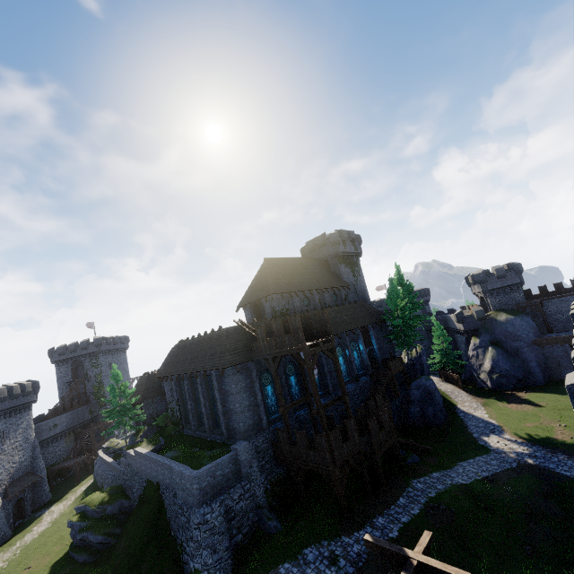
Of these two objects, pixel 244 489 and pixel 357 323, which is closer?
pixel 244 489

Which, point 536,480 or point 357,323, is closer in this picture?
point 536,480

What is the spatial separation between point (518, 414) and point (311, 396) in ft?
88.5

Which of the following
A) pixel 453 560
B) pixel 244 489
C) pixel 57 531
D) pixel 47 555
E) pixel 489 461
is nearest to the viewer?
pixel 453 560

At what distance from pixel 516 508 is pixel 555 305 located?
38997 millimetres

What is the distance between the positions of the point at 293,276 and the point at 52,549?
37760 mm

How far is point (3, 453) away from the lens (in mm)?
36062

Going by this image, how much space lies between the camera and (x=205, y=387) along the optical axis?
84.7ft

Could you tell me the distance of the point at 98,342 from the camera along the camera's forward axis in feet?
201

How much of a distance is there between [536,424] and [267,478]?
1139 inches

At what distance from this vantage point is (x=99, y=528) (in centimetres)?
2603

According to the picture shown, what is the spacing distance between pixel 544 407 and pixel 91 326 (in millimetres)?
78338

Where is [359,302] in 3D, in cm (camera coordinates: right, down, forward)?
(1042, 226, 4141)

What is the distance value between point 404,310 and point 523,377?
20.6 meters

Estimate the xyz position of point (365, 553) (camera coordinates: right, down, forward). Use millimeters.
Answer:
(4268, 14512, 15609)

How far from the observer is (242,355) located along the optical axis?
24203mm

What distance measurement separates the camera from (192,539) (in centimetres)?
1756

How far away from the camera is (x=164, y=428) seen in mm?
35656

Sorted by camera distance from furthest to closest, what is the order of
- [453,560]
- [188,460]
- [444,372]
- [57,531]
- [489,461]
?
[444,372]
[57,531]
[489,461]
[188,460]
[453,560]

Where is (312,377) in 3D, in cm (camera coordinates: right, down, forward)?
(173, 610, 1944)

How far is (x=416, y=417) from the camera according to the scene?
114 ft

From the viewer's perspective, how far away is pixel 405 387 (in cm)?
3550

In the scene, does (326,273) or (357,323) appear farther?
(326,273)
